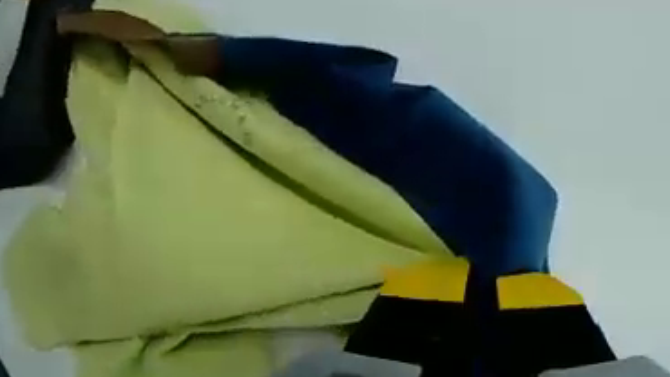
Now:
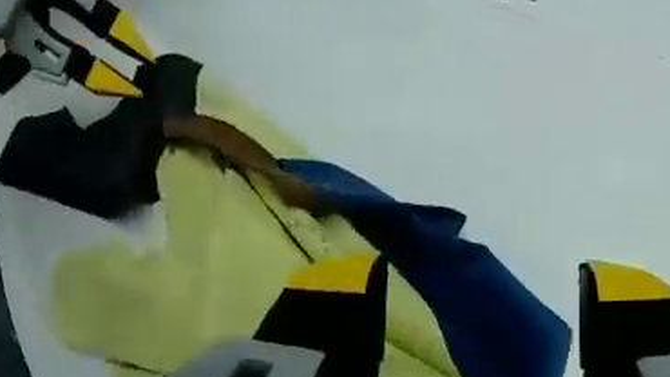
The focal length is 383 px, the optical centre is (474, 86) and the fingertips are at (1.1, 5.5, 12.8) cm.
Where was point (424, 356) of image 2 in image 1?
[400, 238]
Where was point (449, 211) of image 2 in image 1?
[375, 53]
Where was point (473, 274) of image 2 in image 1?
[423, 119]
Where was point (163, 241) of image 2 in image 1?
[80, 179]
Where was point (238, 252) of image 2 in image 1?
[146, 160]
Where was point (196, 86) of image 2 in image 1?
out of view
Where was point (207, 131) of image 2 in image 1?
[102, 24]
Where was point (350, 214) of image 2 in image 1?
[261, 75]
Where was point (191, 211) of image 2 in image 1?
[98, 129]
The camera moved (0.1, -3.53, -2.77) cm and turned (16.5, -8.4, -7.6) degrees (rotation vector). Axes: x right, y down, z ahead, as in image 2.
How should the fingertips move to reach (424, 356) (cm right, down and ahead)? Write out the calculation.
Match in image 1: (400, 238)
Lens distortion: too large to triangulate
Depth ≈ 13.8 cm
Right of the camera ≈ -2.2 cm
Down from the camera ≈ 11.9 cm
From the fingertips = (right, down, depth) − fingertips = (-2.2, 11.9, 13.8) − (1.1, 5.5, 12.8) = (-3.3, 6.4, 1.0) cm
Would closing now pinch that exact spot? no
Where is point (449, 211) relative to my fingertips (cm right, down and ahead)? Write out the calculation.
Match in image 1: (375, 53)
Lens distortion: too large to triangulate
Depth ≈ 21.2 cm
Right of the camera ≈ -1.4 cm
Down from the camera ≈ 7.1 cm
From the fingertips = (right, down, depth) − fingertips = (-1.4, 7.1, 21.2) − (1.1, 5.5, 12.8) = (-2.5, 1.6, 8.4) cm
Would closing now pinch that exact spot? no
